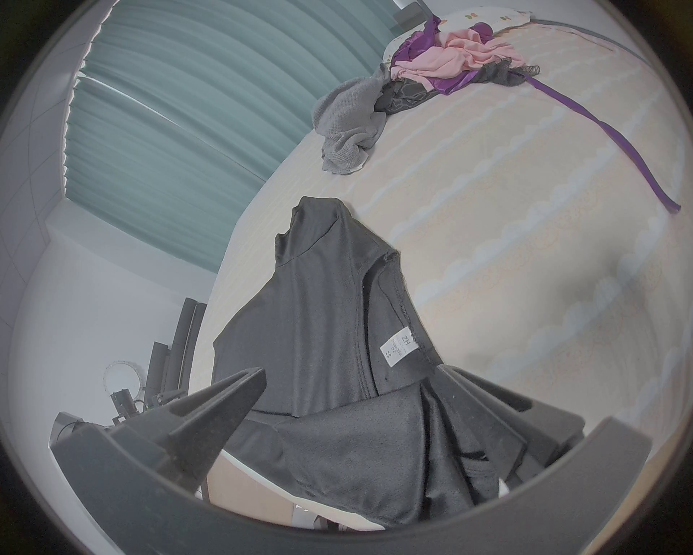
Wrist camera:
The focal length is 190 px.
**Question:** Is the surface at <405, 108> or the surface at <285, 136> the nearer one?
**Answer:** surface at <405, 108>

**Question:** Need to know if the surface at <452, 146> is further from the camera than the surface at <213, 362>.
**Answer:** No

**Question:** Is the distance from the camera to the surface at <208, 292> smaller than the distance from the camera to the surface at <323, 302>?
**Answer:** No

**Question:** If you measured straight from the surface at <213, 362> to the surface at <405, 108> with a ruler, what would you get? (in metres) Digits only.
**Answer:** 0.818

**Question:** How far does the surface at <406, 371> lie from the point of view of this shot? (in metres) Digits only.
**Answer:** 0.132

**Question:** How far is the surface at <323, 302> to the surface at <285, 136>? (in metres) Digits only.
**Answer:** 1.576

